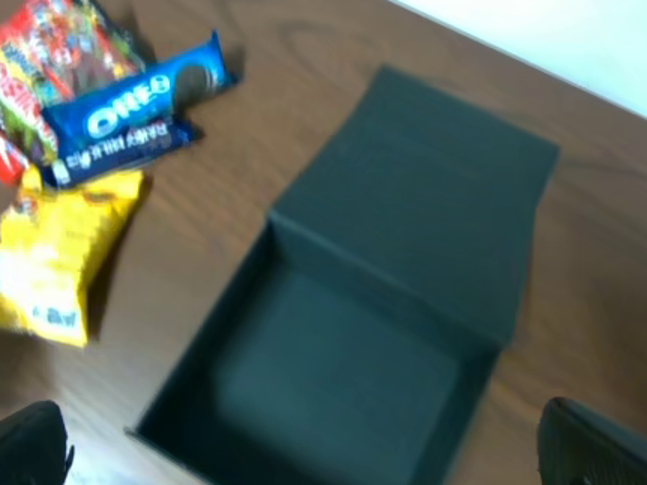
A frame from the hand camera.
1. Viewing this photo the right way up, on which side of the Cadbury Dairy Milk bar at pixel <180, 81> does the yellow packet at pixel <60, 224> appear: left or right?
left
2. If I tell the robot to shift its gripper rightward in the camera frame, will that help it reach the Cadbury Dairy Milk bar?
no
3. Would you need to add to the yellow packet at pixel <60, 224>'s x-coordinate to reach the centre's x?
yes
4. Suppose the gripper picks items starting from the bottom of the frame and working up. Which of the Cadbury Dairy Milk bar or the yellow packet at pixel <60, 224> does it pick first?
the yellow packet
